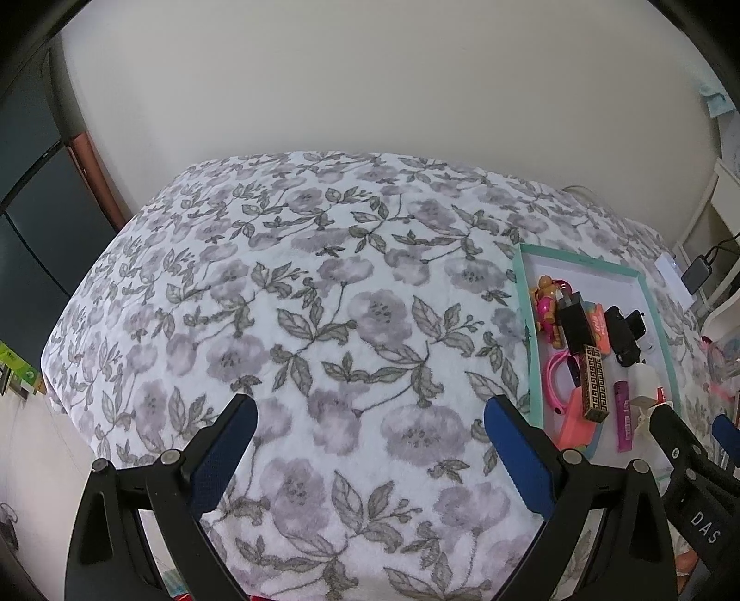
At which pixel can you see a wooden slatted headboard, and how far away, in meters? I can't see the wooden slatted headboard here.
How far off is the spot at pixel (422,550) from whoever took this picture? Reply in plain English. From the lens, the spot at pixel (422,550) is about 0.174 m away.
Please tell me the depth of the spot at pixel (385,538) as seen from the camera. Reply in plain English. From the lens, the spot at pixel (385,538) is about 0.183 m away.
